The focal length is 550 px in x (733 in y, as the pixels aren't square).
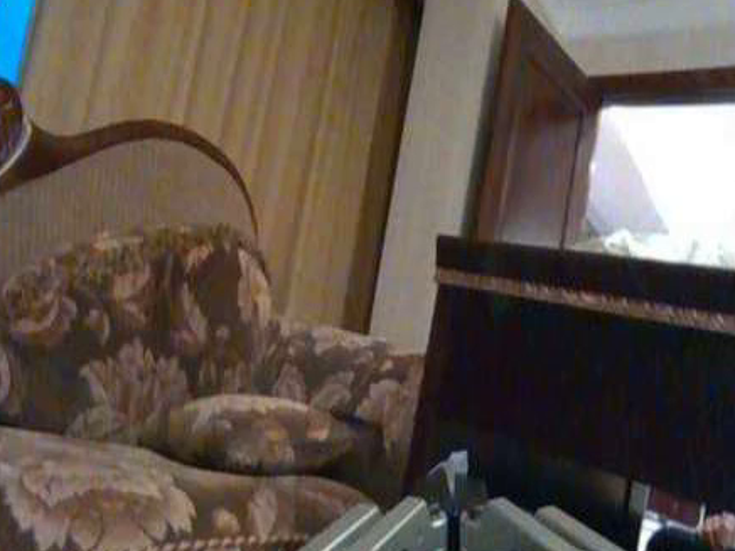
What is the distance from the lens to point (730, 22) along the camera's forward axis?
271.8 centimetres

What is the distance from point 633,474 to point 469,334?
219 millimetres

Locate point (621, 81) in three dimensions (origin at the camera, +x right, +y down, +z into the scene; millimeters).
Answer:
(1453, -834, 3051)

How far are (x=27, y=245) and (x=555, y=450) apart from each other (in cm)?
140.3

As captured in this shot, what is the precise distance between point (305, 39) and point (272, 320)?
5.177 ft

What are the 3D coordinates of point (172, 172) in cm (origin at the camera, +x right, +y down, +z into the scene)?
(-62.6, -24.7, 185.6)

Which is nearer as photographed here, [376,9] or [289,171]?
[289,171]

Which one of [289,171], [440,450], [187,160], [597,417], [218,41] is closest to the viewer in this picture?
[597,417]

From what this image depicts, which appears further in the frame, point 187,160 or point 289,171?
point 289,171

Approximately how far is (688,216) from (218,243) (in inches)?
95.81

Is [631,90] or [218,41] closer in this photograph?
[218,41]

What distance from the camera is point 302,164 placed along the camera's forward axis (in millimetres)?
3037

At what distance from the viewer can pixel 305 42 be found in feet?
9.716

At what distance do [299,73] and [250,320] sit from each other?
154.4 centimetres

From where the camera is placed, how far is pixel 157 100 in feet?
7.826

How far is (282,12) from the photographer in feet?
9.290

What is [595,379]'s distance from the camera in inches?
21.83

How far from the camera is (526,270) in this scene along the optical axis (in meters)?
0.622

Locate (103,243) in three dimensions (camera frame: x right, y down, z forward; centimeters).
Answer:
(-64.8, -5.7, 142.4)

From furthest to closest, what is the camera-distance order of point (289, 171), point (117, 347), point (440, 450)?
point (289, 171)
point (117, 347)
point (440, 450)

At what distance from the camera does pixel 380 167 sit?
138.54 inches

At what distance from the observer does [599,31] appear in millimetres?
3171

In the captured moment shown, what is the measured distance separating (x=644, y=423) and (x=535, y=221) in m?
2.475
